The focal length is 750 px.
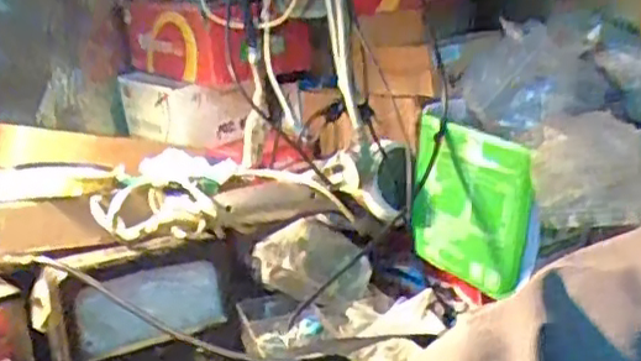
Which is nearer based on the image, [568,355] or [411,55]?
[568,355]

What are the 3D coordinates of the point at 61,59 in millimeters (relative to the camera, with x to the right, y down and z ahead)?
(-478, -222, 1394)

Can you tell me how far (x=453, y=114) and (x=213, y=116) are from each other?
355mm

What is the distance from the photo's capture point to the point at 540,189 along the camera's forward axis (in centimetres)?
53.4

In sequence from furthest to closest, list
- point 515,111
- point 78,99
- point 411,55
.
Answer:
point 78,99
point 411,55
point 515,111

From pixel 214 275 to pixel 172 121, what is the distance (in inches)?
11.10

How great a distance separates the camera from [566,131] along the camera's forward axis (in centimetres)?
58.0

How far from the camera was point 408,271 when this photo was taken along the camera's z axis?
831 millimetres

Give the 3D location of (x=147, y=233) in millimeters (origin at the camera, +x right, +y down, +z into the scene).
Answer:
(-153, 46, 670)

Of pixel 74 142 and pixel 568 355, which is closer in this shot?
pixel 568 355

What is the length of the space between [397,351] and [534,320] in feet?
0.875

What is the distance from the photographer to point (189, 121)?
36.14 inches

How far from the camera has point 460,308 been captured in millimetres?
766

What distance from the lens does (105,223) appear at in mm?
643

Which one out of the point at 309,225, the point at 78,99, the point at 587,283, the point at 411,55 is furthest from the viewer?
the point at 78,99

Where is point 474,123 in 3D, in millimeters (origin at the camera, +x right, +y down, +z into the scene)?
(129, -48, 627)

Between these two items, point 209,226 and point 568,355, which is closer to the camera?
point 568,355

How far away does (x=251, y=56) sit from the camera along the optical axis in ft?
2.286

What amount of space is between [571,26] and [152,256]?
0.463 meters

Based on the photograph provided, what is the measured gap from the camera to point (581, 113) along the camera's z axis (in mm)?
600

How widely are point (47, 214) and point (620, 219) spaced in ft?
1.559

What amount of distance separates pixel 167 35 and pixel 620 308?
0.754m

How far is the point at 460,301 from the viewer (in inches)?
30.13
